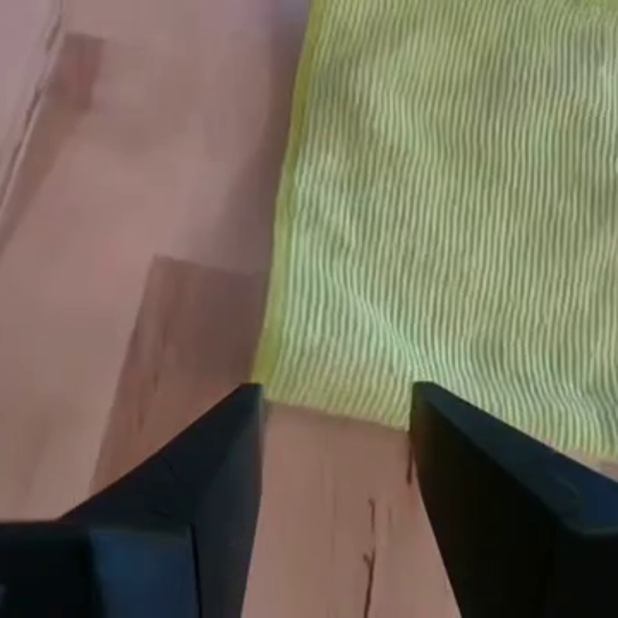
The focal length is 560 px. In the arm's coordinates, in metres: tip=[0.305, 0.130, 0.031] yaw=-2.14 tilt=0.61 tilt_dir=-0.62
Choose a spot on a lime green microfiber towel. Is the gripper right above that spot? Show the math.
Lime green microfiber towel: at (553, 222)
Spot straight below the gripper: (320, 417)
Gap right in the image ≈ 0.070 m
Gap up in the image ≈ 0.058 m
Image right, in the arm's axes = (cos(yaw), sin(yaw)) = (cos(-2.14), sin(-2.14)) = (-0.539, -0.842)
Image up, in the arm's axes = (-sin(yaw), cos(yaw)) = (0.842, -0.539)
Move = gap right × image right + gap up × image up = 0.070 × (-0.539, -0.842) + 0.058 × (0.842, -0.539) = (0.011, -0.090) m
Target = tip + move = (0.305, 0.130) + (0.011, -0.090) = (0.316, 0.040) m
Distance to move = √(0.011² + (-0.090)²) = 0.091 m
Lined up (within 0.02 m)? 0.091 ≥ 0.02, so no
